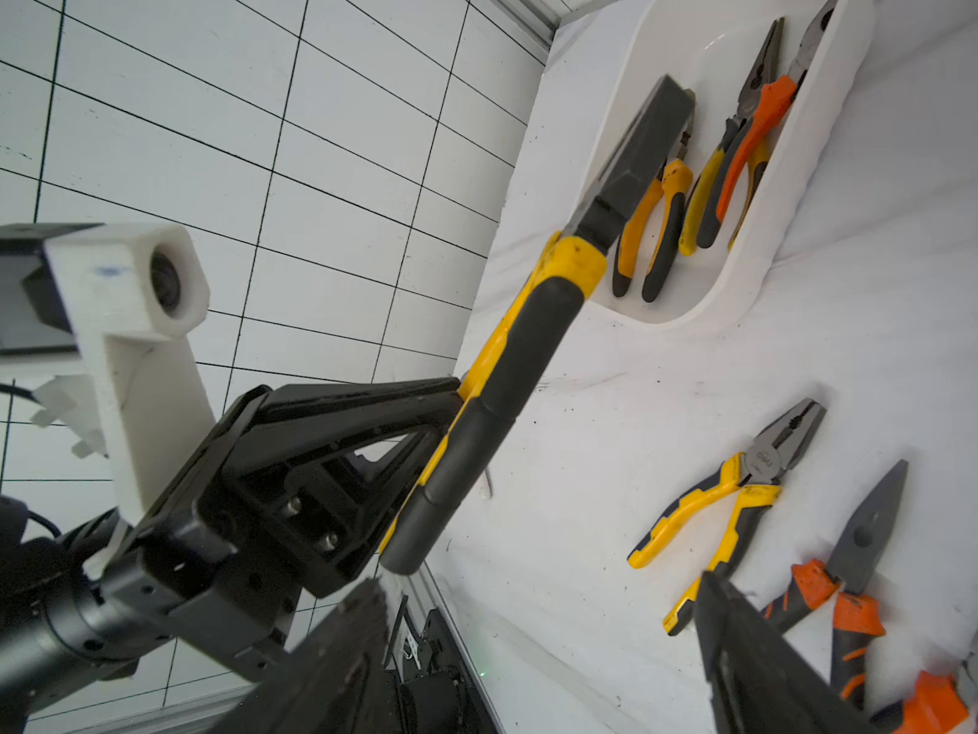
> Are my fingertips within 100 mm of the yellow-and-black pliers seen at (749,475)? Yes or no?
no
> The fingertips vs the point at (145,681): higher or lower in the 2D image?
higher
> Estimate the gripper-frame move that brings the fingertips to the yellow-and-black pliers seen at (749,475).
right by 130 mm, down by 86 mm, forward by 144 mm
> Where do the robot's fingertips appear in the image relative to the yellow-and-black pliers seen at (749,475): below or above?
below
